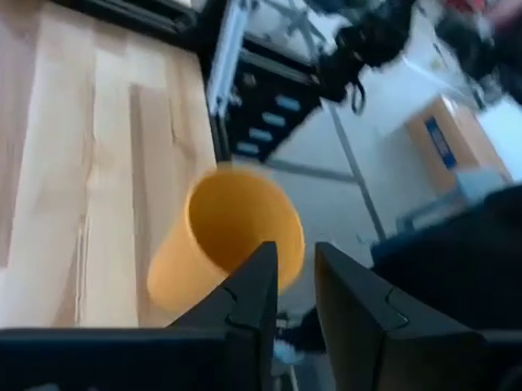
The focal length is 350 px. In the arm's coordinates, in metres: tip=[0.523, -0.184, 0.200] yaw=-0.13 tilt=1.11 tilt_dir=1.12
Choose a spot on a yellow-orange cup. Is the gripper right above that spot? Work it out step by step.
Yellow-orange cup: at (238, 215)
Going straight down, the gripper lands at: (127, 379)
Error right in the picture ≈ 0.033 m
Error up in the picture ≈ 0.098 m
Picture right, in the arm's axes = (cos(yaw), sin(yaw)) = (cos(-0.13), sin(-0.13)) = (0.992, -0.130)
Picture up, in the arm's axes = (-sin(yaw), cos(yaw)) = (0.130, 0.992)
Move = error right * picture right + error up * picture up = 0.033 * (0.992, -0.130) + 0.098 * (0.130, 0.992) = (0.045, 0.093) m
New position = tip + move = (0.523, -0.184) + (0.045, 0.093) = (0.568, -0.091) m
Length of the move = sqrt(0.045^2 + 0.093^2) = 0.103 m
Lined up (within 0.02 m)? 0.103 >= 0.02, so no
